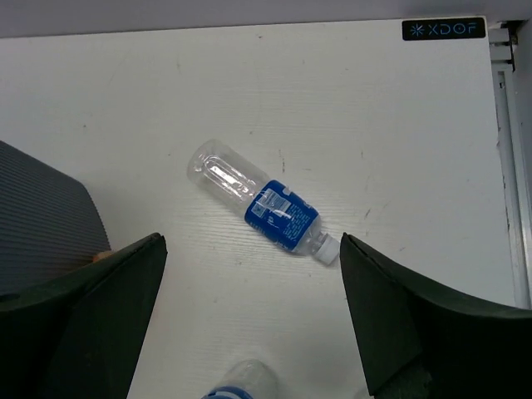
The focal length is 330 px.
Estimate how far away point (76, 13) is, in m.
0.499
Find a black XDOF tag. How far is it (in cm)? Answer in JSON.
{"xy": [443, 30], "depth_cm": 45.7}
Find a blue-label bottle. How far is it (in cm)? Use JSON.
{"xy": [258, 204], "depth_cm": 37.8}
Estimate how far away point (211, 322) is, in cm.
41.5
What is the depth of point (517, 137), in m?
0.429
